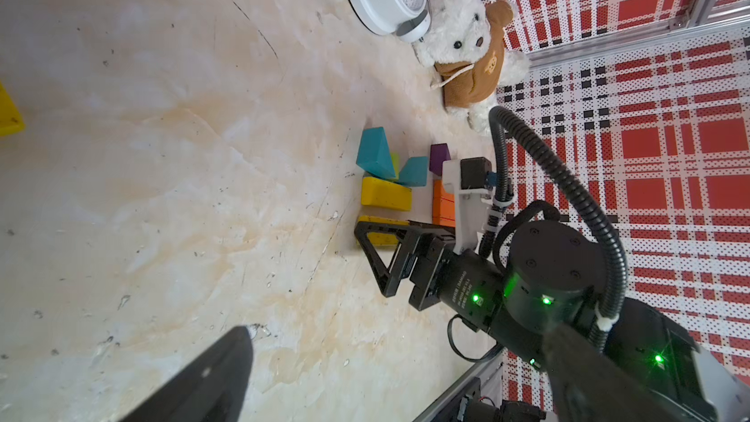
breadth of the teal block at 373,152 (cm): 3.8
viewer distance to the teal block at 373,152 (cm): 33.3
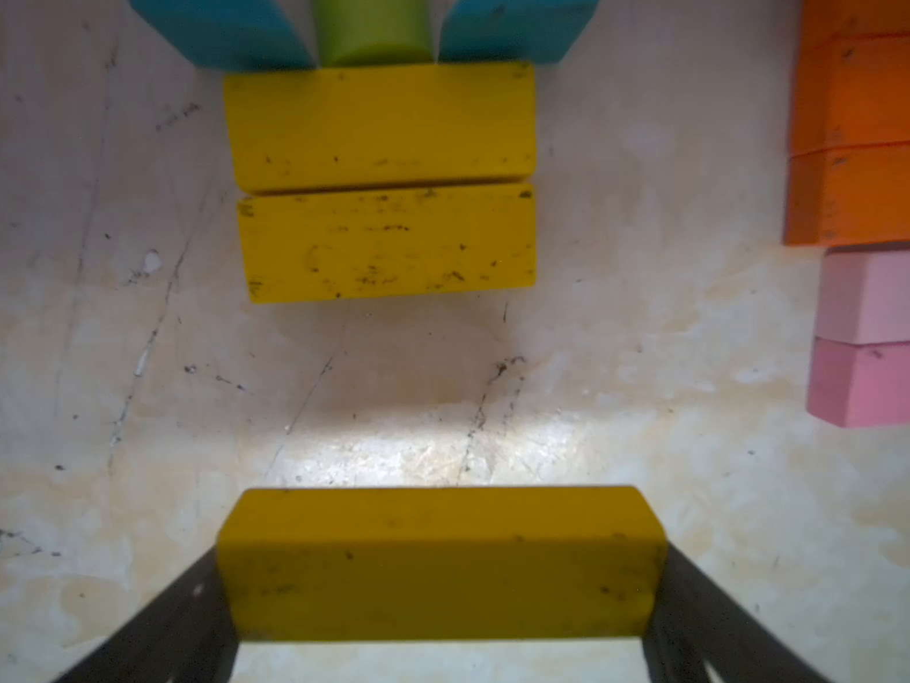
viewer distance to the lime-green rounded stub at 370,25 (cm): 10.8
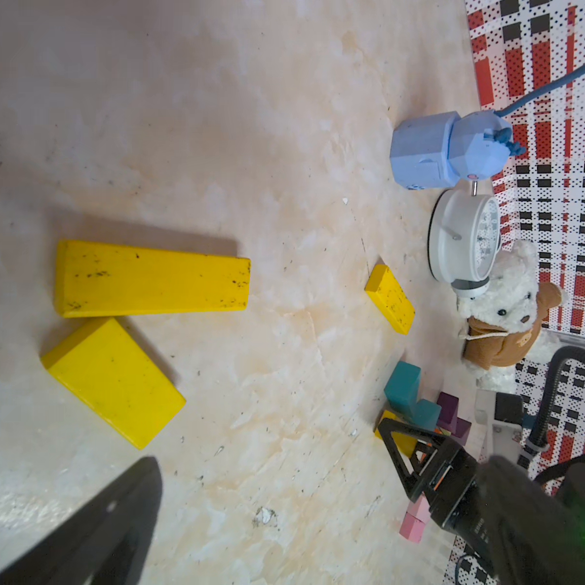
viewer distance to the teal block at 400,391 (cm): 37.4
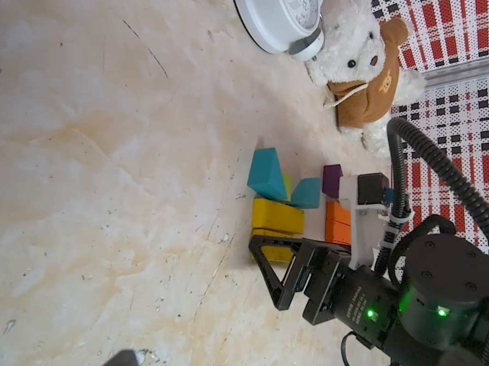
viewer distance to the short yellow block at 277,217 (cm): 36.3
